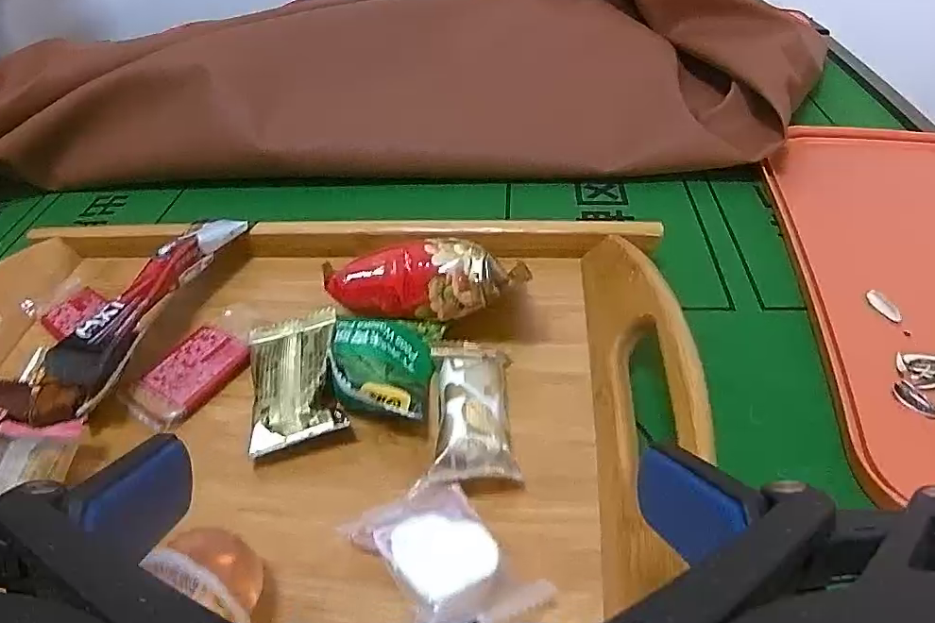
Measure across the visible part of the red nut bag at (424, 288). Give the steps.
Actual size ≈ 3.5 cm
Endpoints: (422, 319), (429, 237)
Apparent size = √((429 − 422)² + (319 − 237)²) = 82 px
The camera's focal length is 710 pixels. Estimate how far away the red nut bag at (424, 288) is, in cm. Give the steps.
Distance = focal length × actual size / apparent size = 710 × 3.5 / 82 = 30.3 cm
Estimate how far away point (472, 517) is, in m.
0.22
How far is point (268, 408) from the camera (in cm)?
27.5
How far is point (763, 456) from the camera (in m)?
0.26
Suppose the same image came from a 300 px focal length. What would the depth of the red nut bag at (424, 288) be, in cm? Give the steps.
Distance = focal length × actual size / apparent size = 300 × 3.5 / 82 = 12.8 cm
